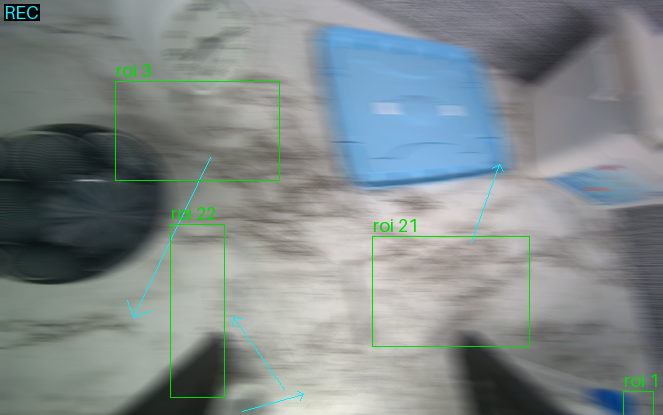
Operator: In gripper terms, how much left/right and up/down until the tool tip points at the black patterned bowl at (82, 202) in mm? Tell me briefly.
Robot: Shift 226 mm left and 5 mm up.
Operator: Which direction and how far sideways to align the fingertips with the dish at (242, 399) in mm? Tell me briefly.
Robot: Looks like 87 mm left.
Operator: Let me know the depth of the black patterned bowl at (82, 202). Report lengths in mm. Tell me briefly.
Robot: It's 205 mm away.
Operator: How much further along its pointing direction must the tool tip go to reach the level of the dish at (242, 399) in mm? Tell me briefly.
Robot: Approximately 54 mm.
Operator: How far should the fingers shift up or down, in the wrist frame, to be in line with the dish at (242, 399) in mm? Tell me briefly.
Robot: Looks like 142 mm down.
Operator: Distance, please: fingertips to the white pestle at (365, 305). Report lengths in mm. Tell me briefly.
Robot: I estimate 198 mm.
